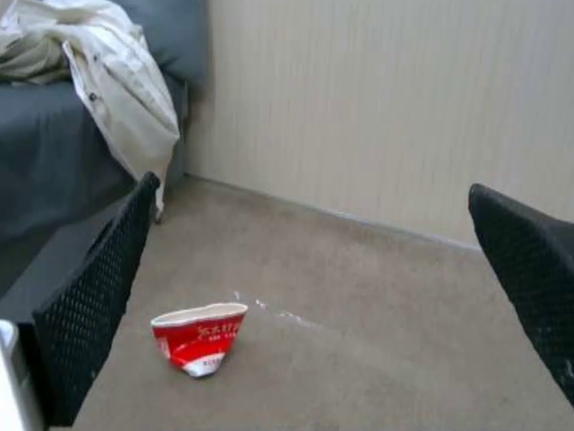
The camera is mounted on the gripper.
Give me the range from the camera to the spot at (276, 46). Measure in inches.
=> Approx. 40.9 in.
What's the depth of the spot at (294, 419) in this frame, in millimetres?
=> Approx. 568 mm.
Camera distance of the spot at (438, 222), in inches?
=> Approx. 40.3 in.
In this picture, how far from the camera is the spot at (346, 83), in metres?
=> Approx. 1.005 m.
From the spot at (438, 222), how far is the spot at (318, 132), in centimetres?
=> Approx. 38.7 cm.
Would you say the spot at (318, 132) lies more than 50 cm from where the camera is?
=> Yes.
